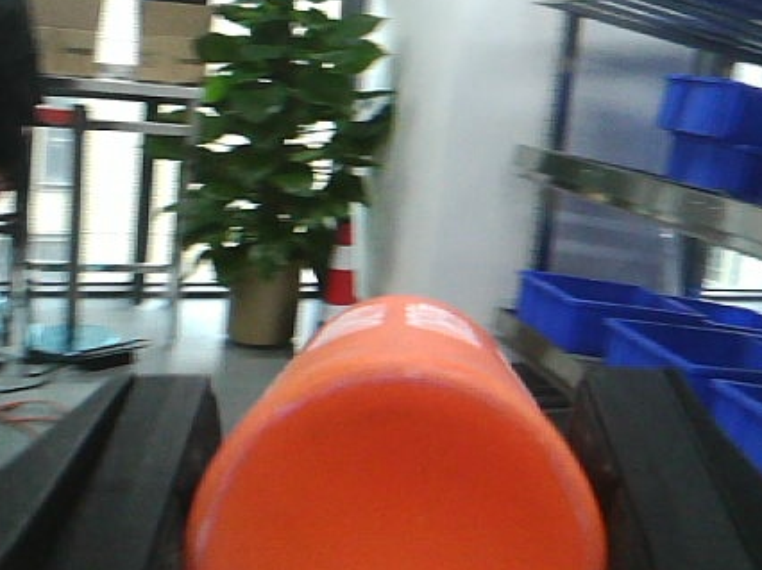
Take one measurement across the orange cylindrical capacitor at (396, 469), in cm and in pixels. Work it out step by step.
Actual span ≈ 3.7 cm
Edge pixels: (206, 469), (582, 469)
Span in the image = 582 - 206 = 376 px
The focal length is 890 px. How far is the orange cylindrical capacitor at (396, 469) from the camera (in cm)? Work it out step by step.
Distance = focal length * actual span / span in the image = 890 * 3.7 / 376 = 8.8 cm
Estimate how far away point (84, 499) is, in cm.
8.5
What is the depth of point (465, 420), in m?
0.085
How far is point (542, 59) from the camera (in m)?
2.715
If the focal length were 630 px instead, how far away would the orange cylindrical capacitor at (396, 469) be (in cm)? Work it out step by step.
Distance = focal length * actual span / span in the image = 630 * 3.7 / 376 = 6.2 cm
